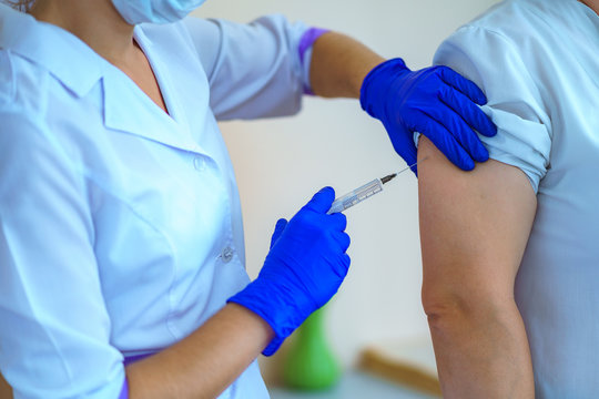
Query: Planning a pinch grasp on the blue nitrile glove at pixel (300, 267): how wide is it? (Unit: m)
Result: approx. 0.085 meters
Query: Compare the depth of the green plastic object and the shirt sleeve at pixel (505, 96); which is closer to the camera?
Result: the shirt sleeve
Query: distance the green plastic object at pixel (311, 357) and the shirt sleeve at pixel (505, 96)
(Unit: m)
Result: approx. 0.950 meters
